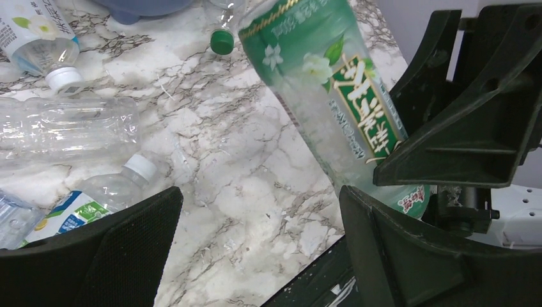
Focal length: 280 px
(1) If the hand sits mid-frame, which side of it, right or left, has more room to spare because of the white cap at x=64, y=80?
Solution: Right
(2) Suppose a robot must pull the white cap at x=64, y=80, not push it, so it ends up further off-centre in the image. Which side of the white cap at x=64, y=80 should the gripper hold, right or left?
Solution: Left
